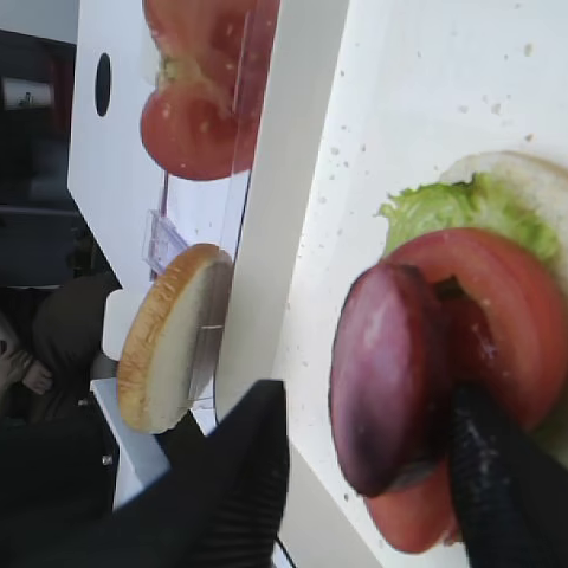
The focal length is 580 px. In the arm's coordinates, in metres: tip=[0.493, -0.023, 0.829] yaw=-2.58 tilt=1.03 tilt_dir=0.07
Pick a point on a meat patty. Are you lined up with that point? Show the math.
Meat patty: at (391, 379)
Where the gripper would land if lowered vertically: (370, 425)
Gap right in the picture ≈ 0.008 m
Gap up in the picture ≈ 0.010 m
Picture right, in the arm's axes = (cos(yaw), sin(yaw)) = (cos(-2.58), sin(-2.58)) = (-0.846, -0.533)
Picture up, in the arm's axes = (-sin(yaw), cos(yaw)) = (0.533, -0.846)
Move = gap right × picture right + gap up × picture up = 0.008 × (-0.846, -0.533) + 0.010 × (0.533, -0.846) = (-0.001, -0.013) m
Target = tip + move = (0.493, -0.023) + (-0.001, -0.013) = (0.492, -0.036) m
Length of the move = √((-0.001)² + (-0.013)²) = 0.013 m
Lined up (within 0.02 m)? 0.013 < 0.02, so yes
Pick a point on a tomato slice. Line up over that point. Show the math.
Tomato slice: at (509, 321)
Where the gripper would land if lowered vertically: (370, 425)
Gap right in the picture ≈ 0.016 m
Gap up in the picture ≈ 0.022 m
Picture right, in the arm's axes = (cos(yaw), sin(yaw)) = (cos(-2.58), sin(-2.58)) = (-0.846, -0.533)
Picture up, in the arm's axes = (-sin(yaw), cos(yaw)) = (0.533, -0.846)
Move = gap right × picture right + gap up × picture up = 0.016 × (-0.846, -0.533) + 0.022 × (0.533, -0.846) = (-0.002, -0.027) m
Target = tip + move = (0.493, -0.023) + (-0.002, -0.027) = (0.491, -0.050) m
Length of the move = √((-0.002)² + (-0.027)²) = 0.027 m
Already lined up (within 0.02 m)? 0.027 ≥ 0.02, so no
